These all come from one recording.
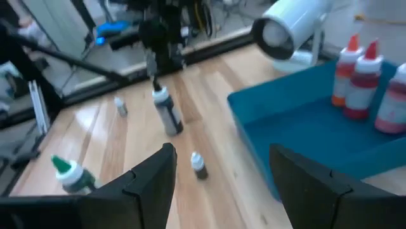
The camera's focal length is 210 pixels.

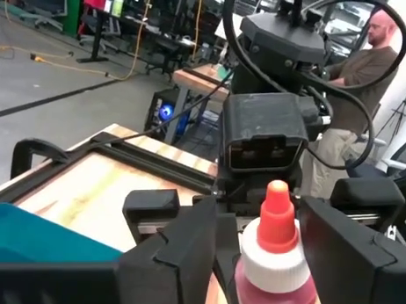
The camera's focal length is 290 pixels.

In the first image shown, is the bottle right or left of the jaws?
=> right
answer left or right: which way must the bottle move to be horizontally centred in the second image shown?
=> left
